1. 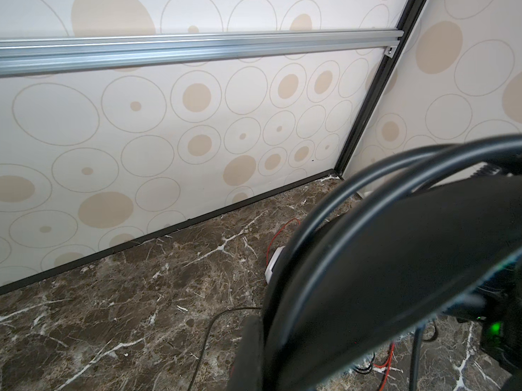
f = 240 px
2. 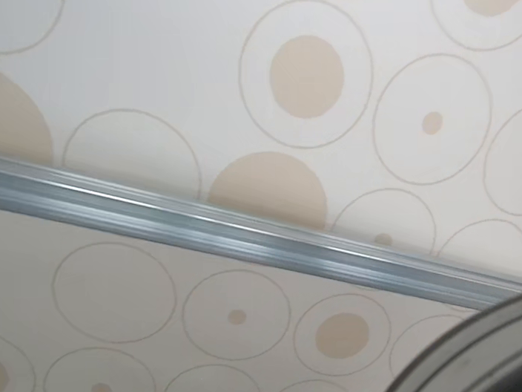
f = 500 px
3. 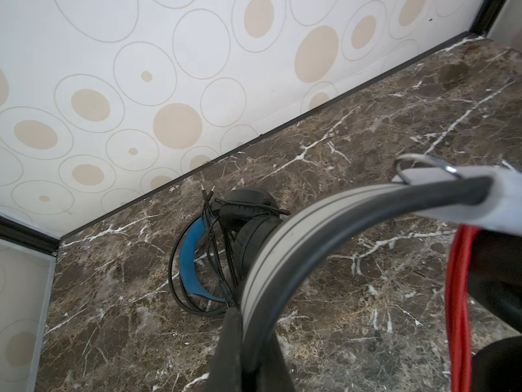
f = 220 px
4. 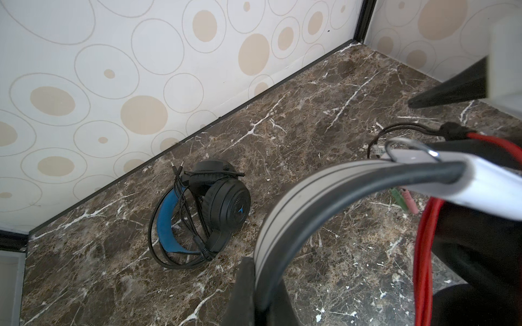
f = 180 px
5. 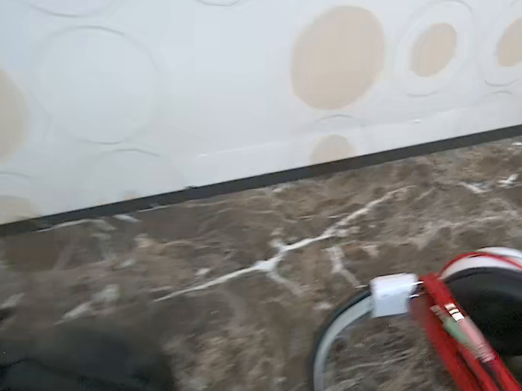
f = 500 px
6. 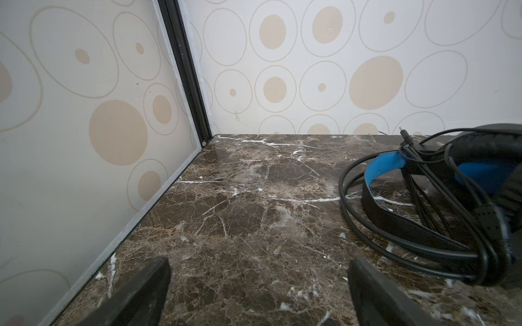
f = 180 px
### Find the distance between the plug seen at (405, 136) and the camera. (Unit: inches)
11.1 inches

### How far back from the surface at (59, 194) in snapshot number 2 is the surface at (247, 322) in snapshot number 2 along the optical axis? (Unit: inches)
3.5 inches

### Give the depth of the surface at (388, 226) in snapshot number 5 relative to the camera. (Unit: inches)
19.6 inches

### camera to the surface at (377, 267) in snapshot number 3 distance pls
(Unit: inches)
13.5 inches

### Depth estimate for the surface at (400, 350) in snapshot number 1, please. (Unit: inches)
20.5 inches

